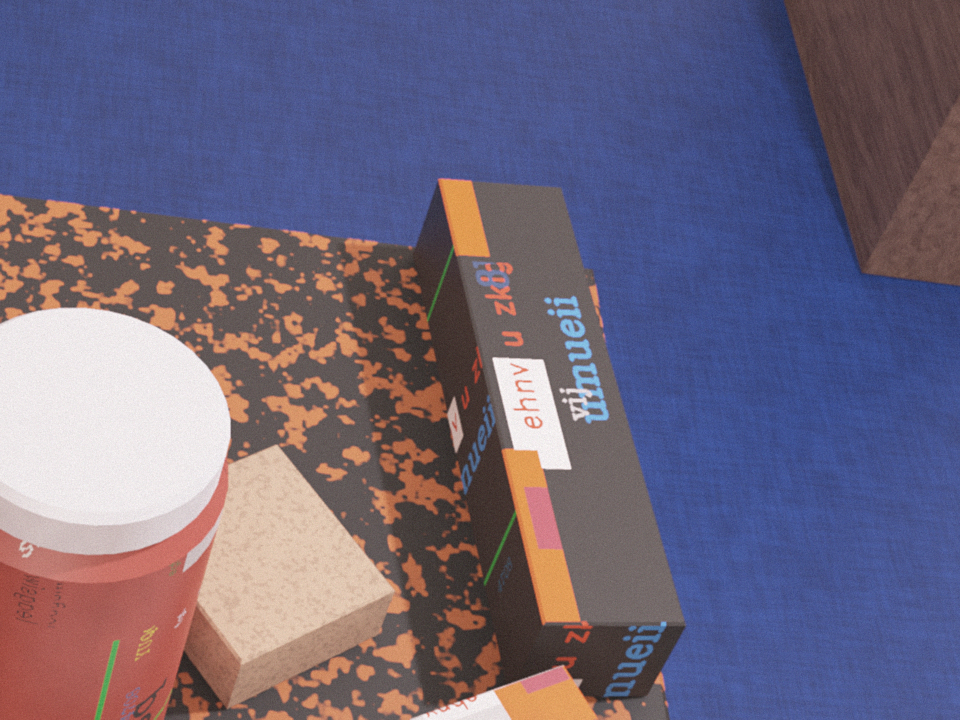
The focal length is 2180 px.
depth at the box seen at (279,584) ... 62.0 cm
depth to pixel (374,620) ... 63.6 cm
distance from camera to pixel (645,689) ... 65.4 cm
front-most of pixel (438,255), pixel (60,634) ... Pixel (60,634)
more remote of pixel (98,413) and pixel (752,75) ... Pixel (752,75)
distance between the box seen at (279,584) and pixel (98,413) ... 12.8 cm
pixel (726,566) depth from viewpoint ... 167.8 cm
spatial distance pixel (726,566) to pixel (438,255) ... 98.9 cm
